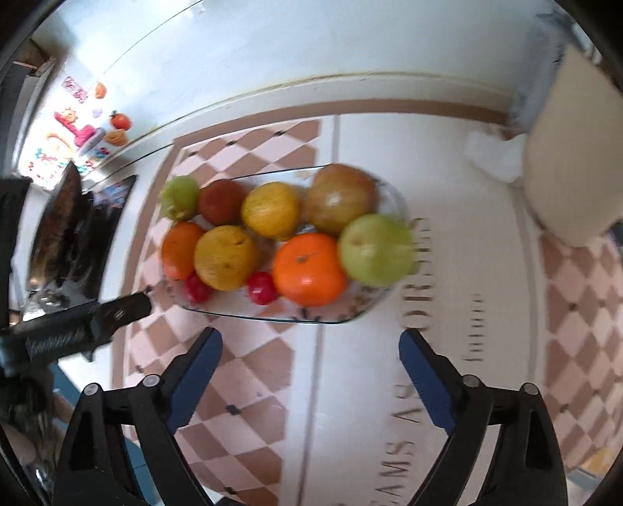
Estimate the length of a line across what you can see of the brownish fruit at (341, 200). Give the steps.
True size: about 6.0 cm
Edges: (326, 233), (357, 168)
Size in the image = sqrt((357 - 326)^2 + (233 - 168)^2) = 72 px
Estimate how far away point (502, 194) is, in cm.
20.6
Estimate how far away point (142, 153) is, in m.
0.41
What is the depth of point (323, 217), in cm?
19.1
